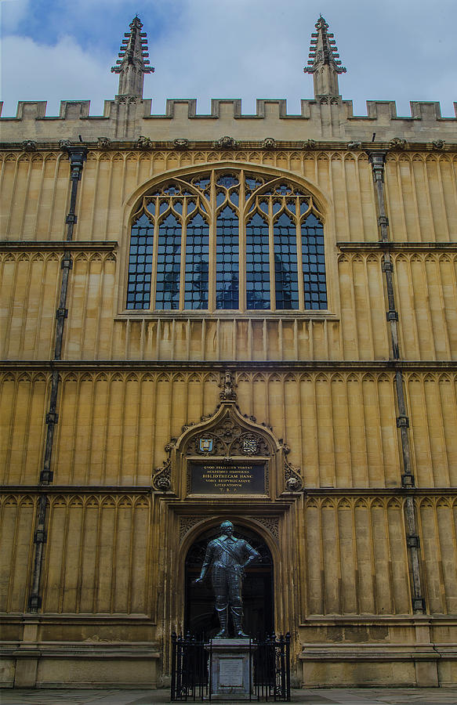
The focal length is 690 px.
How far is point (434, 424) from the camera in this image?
15.5 meters

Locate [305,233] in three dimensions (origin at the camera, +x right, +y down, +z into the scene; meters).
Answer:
(1.96, -3.05, 17.70)

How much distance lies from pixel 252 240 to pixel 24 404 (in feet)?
22.4

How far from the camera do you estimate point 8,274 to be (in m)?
16.9

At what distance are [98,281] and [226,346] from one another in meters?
3.55

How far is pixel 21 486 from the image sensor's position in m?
14.9

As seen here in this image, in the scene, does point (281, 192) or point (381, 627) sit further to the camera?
point (281, 192)

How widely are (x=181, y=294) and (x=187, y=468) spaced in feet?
14.0

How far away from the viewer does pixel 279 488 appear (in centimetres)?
1493

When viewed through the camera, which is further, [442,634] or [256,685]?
[442,634]

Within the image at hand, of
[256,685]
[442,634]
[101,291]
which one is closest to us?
[256,685]

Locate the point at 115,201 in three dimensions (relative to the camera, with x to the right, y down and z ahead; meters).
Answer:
(-2.88, -3.84, 17.69)

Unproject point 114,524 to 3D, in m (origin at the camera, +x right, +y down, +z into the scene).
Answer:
(-2.42, 3.64, 14.69)

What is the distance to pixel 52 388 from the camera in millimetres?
15672

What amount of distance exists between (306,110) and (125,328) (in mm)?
7885

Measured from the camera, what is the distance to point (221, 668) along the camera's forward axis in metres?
10.8

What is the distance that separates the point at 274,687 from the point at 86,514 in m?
5.89

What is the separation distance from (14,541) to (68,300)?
5.63m

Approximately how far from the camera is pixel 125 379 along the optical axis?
15.8m

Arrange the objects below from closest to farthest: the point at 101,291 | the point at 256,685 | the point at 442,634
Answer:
the point at 256,685, the point at 442,634, the point at 101,291

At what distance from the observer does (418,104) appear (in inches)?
739

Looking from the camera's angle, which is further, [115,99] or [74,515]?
[115,99]

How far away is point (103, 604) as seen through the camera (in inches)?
557
